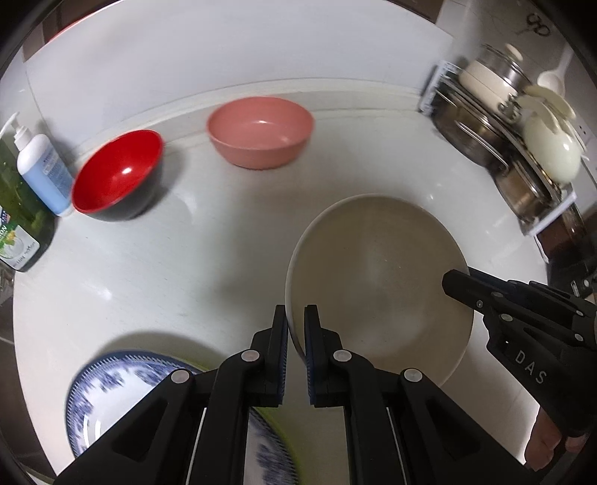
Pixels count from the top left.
> Where along the depth axis is the large cream bowl @ (377, 284), counting from the camera?
16.0cm
> Is the pink bowl @ (260, 131) further away from the camera than the spot at (435, 342)?
yes
> In this picture, how far from the camera is the spot at (306, 154)?
27.7cm
> What's the depth of the spot at (415, 90) in this frame?
36.6cm
